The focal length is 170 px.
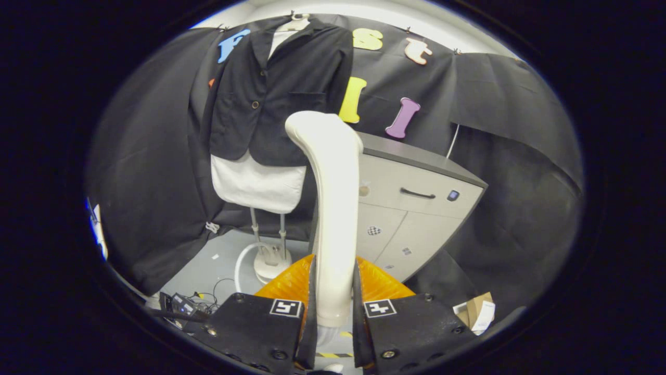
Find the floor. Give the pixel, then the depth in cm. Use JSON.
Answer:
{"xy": [208, 265], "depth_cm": 93.1}

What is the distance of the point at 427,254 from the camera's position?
1.951 ft

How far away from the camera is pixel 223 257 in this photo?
106.5cm

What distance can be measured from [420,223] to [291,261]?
82.1cm

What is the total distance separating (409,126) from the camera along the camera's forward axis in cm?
90.9

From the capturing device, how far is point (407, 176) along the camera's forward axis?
0.411m

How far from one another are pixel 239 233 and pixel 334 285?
1.592m

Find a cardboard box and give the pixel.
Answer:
(476,310)

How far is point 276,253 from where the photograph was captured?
36.58 inches

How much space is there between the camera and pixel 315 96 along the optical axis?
0.372 m

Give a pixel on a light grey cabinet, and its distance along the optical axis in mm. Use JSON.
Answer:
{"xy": [416, 219], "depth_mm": 489}

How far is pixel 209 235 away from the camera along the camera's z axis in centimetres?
120.9

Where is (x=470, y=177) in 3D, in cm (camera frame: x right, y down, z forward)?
(41.5, -6.0, 40.7)

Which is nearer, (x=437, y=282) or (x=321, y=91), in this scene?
(x=321, y=91)

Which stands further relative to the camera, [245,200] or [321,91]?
[245,200]

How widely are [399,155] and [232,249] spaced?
1443mm

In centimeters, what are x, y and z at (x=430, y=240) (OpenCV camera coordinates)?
(35.2, 19.8, 54.6)

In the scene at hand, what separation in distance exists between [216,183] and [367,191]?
0.486 m

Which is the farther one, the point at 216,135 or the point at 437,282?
the point at 437,282

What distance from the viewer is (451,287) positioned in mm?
666
